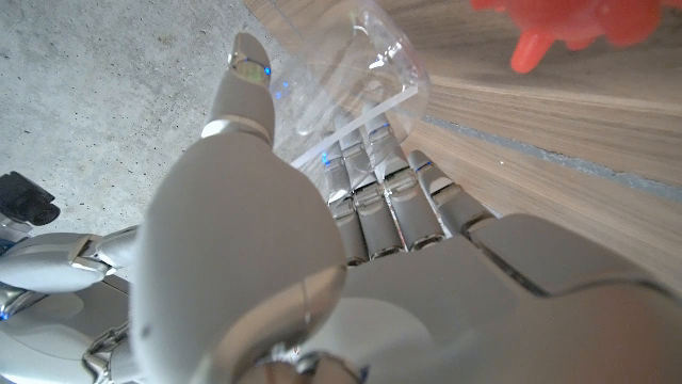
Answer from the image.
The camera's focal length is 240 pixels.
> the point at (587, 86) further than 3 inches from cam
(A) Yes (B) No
(A)
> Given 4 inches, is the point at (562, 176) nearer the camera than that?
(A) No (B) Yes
(A)
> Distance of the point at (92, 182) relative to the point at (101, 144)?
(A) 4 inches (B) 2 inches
(A)
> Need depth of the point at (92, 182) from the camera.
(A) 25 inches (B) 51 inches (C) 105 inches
(A)
